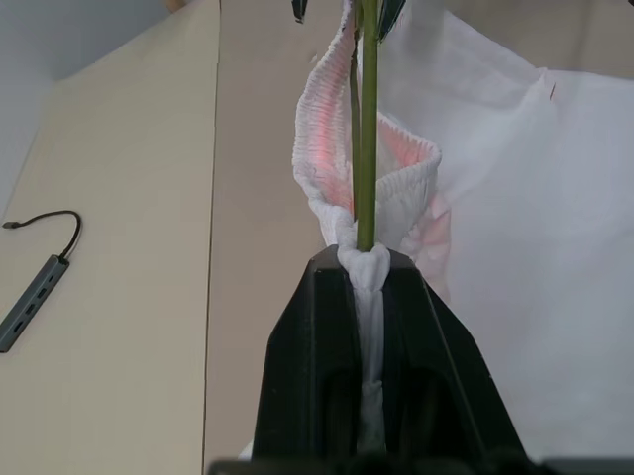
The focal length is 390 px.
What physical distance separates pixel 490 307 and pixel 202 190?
292 millimetres

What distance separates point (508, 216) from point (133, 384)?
0.304 metres

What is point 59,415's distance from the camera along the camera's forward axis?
33.2 cm

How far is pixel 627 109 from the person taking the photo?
23.4cm

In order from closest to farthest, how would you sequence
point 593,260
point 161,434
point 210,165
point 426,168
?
point 426,168 < point 593,260 < point 161,434 < point 210,165

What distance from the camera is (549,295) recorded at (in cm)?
20.5

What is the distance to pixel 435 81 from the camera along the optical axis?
0.306 metres

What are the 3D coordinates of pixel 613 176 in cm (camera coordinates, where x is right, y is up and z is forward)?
(17.4, 3.6, 22.6)

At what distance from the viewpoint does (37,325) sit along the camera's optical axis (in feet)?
1.340

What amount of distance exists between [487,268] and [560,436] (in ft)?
0.291

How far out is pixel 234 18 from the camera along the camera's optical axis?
0.549 m

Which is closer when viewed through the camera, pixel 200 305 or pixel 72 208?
pixel 200 305

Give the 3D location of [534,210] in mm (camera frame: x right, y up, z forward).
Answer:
(130, 17, 232)

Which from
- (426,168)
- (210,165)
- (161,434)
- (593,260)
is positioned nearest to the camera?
(426,168)

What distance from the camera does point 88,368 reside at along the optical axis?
1.127 ft

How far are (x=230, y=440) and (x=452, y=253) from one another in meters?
0.186

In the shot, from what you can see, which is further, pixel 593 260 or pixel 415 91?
pixel 415 91

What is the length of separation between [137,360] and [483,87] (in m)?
0.349

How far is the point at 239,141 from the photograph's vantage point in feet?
1.339

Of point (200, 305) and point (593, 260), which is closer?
point (593, 260)

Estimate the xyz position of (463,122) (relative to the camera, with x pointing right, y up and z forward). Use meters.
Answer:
(0.106, 0.085, 0.282)

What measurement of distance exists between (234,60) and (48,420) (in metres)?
0.434

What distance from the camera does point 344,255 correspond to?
75 millimetres
